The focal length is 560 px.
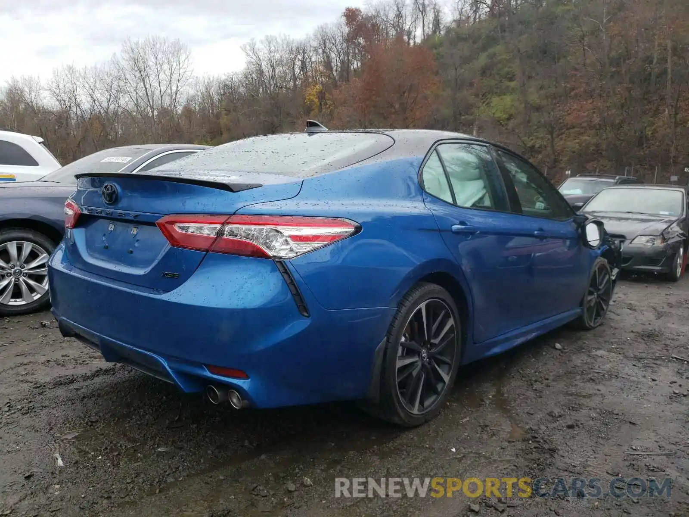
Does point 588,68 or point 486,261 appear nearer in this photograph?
point 486,261

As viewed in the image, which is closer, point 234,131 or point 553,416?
point 553,416

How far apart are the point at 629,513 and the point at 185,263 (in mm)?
2049

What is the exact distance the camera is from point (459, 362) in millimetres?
3197

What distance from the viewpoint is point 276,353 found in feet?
7.38

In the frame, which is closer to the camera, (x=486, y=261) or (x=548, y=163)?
(x=486, y=261)

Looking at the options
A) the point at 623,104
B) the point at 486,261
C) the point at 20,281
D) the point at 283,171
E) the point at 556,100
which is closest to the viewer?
the point at 283,171

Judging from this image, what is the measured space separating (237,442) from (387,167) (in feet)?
5.06

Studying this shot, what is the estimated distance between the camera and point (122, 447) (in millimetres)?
2664

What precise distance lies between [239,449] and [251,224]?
3.69 ft

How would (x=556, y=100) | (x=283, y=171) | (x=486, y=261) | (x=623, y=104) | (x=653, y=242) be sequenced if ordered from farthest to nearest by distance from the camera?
(x=556, y=100)
(x=623, y=104)
(x=653, y=242)
(x=486, y=261)
(x=283, y=171)

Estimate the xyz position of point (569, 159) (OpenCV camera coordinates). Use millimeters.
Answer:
(14760, -6524, 37094)

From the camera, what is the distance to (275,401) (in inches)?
90.9

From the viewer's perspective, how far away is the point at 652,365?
13.5 feet

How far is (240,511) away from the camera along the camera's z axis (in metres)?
2.18

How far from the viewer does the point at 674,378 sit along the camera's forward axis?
12.7 feet

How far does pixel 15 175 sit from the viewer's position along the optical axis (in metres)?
7.00

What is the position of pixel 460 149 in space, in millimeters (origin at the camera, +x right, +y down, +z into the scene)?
(717, -674, 3500)

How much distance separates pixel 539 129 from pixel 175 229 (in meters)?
43.3

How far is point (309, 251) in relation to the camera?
230cm

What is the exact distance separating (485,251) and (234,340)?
1637 mm

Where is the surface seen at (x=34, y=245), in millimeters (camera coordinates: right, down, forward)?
(-2794, -118, 5090)

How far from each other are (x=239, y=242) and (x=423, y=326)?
110 cm
